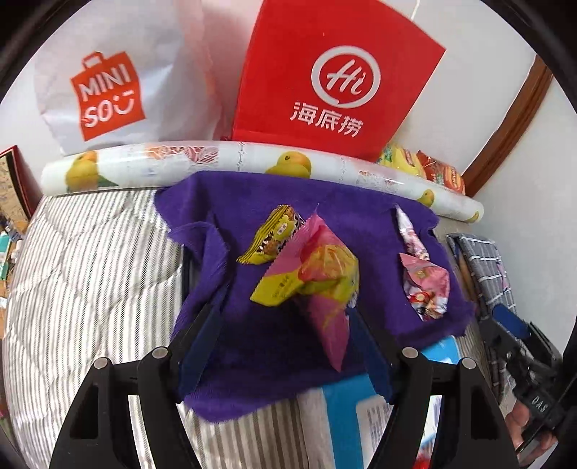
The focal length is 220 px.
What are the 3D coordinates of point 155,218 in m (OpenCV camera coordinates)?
(-0.139, -0.035, 0.209)

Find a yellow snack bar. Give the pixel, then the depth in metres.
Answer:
(271, 235), 0.182 metres

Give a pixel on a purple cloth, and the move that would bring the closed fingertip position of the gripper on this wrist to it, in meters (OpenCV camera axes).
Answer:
(252, 202), offset (-0.034, -0.087, 0.105)

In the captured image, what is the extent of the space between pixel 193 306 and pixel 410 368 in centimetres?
13.5

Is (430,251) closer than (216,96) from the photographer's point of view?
No

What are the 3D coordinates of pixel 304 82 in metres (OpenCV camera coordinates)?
(0.023, -0.191, 0.197)

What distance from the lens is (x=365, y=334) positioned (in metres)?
0.09

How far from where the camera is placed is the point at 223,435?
12.5 cm

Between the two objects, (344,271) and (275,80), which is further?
(275,80)

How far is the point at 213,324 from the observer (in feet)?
0.33

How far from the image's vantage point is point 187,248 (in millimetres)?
170

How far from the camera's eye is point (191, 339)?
0.08m

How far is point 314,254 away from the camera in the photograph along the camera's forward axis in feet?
0.51

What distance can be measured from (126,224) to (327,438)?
26.3 cm

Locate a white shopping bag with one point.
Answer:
(108, 94)

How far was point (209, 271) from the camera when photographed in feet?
0.56

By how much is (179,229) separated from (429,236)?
31.6 cm

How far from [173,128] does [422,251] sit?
0.34 meters

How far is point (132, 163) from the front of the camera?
7.09 inches

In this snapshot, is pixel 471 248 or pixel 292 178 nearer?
pixel 292 178
